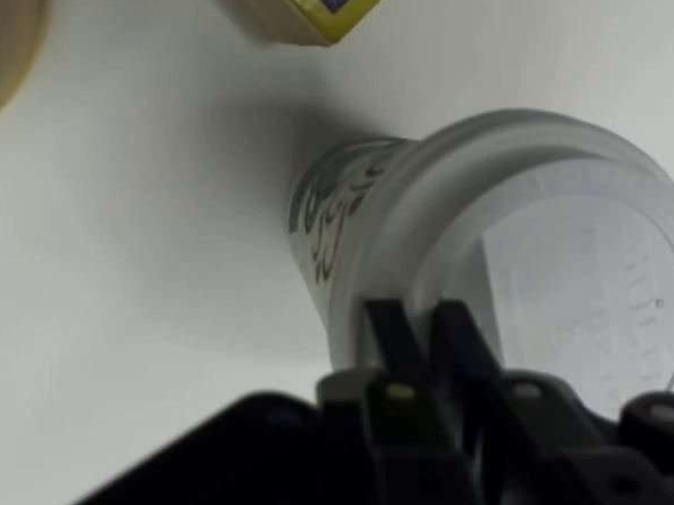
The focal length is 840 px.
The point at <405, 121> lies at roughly 31.1 cm from the camera.
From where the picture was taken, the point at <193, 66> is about 28.4 cm away.
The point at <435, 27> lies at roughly 30.4 cm from the camera.
